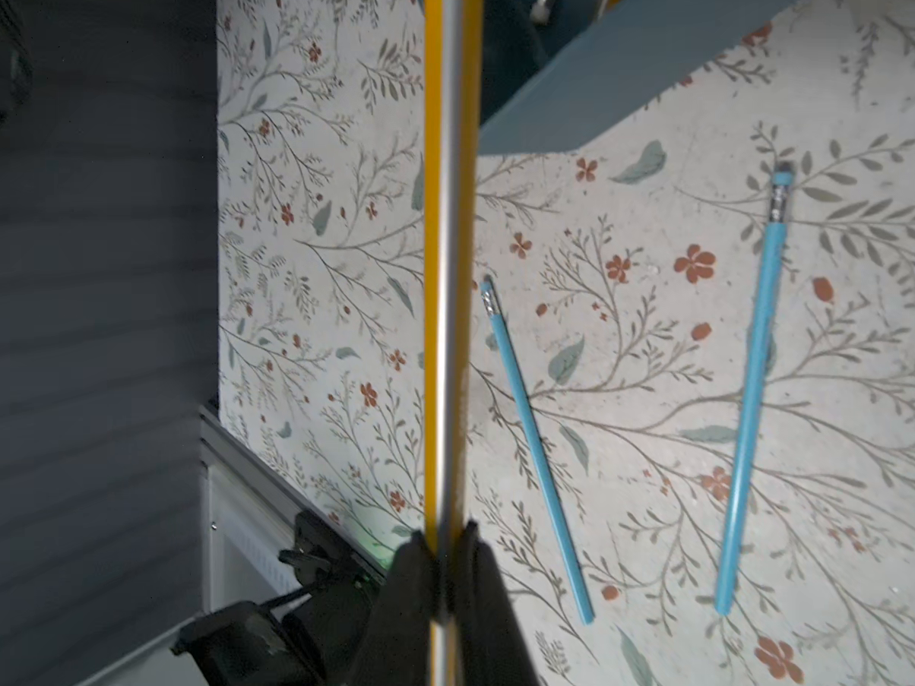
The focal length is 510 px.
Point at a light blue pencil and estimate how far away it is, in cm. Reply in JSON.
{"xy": [758, 349], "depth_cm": 21.5}
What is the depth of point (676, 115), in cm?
23.0
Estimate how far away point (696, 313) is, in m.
0.234
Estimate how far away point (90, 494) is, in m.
0.540
